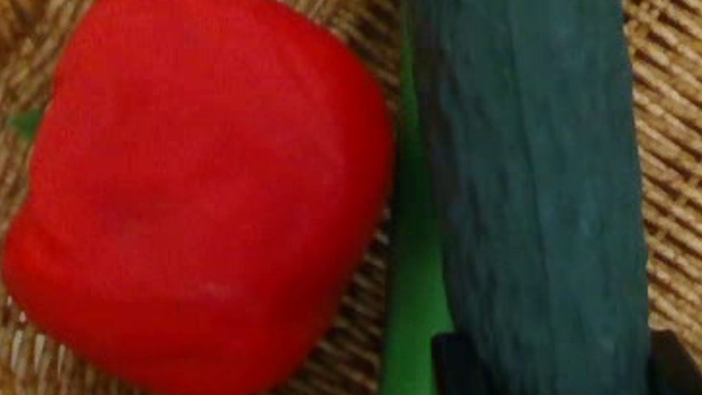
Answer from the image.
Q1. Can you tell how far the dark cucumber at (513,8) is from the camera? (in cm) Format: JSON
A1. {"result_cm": 17.6}

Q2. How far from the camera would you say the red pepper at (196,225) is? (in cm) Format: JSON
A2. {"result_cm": 19.9}

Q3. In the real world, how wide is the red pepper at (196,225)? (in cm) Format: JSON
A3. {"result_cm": 6.1}

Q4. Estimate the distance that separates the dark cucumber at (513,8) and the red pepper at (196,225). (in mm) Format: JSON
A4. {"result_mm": 64}

